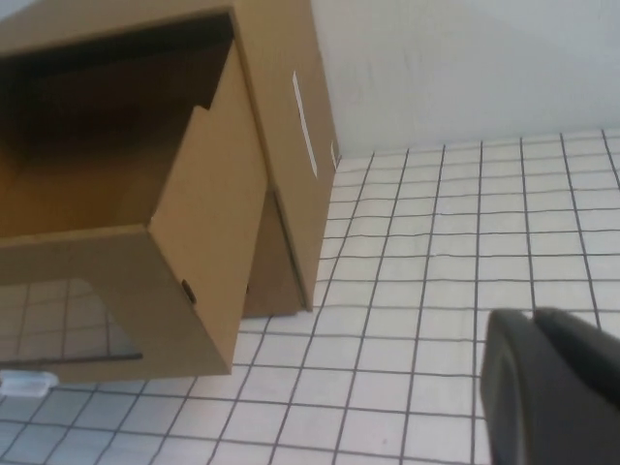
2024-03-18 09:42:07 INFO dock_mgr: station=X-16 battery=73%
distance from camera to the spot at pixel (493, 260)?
About 22.0 inches.
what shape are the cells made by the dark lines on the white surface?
roughly square
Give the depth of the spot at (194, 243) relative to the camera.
12.4 inches, roughly.
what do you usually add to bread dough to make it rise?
yeast
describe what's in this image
An open brown box-like structure and a tall brown panel stand on a white surface with a dark grid, with a pale wall behind and a dark blurry shape at the lower right.
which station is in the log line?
The station is X-16.
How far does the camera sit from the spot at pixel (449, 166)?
Roughly 28.4 inches from the viewpoint.
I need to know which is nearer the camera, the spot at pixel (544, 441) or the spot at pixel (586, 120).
Looks like the spot at pixel (544, 441).
